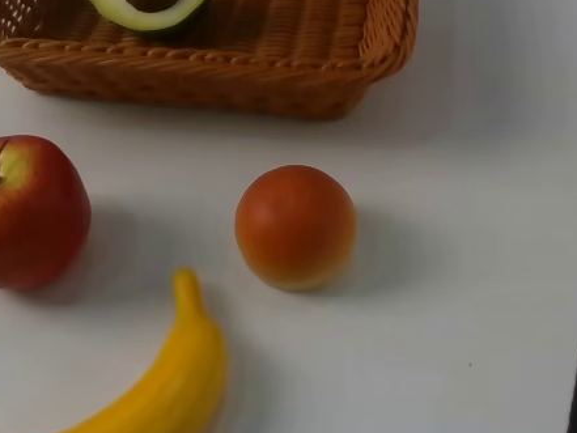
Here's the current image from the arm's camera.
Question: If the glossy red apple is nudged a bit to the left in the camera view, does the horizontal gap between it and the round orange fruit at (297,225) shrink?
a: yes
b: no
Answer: b

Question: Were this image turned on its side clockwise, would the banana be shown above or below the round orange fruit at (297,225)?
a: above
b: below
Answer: a

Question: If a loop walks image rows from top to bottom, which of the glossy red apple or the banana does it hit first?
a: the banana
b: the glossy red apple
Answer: b

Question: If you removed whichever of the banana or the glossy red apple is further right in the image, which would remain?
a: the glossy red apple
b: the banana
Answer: a

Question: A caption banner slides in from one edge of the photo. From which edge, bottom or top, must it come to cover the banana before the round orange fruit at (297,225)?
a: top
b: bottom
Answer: b

